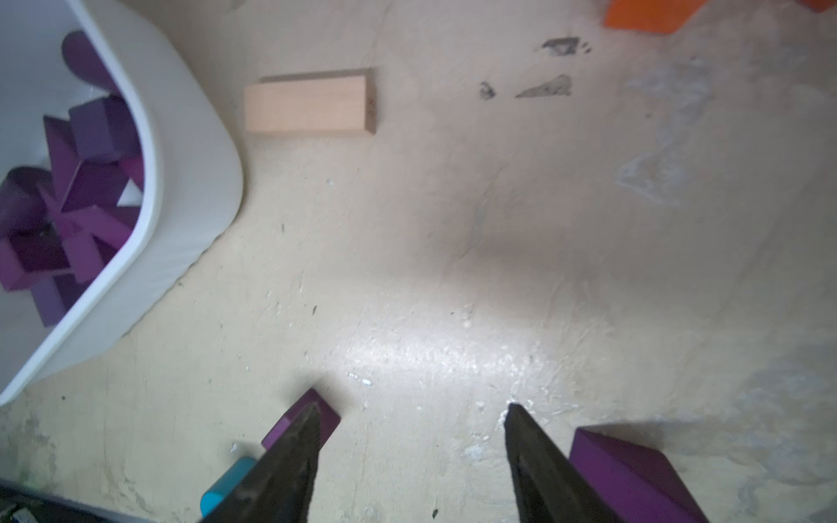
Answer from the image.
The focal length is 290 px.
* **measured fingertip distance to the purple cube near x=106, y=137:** 24.4 cm
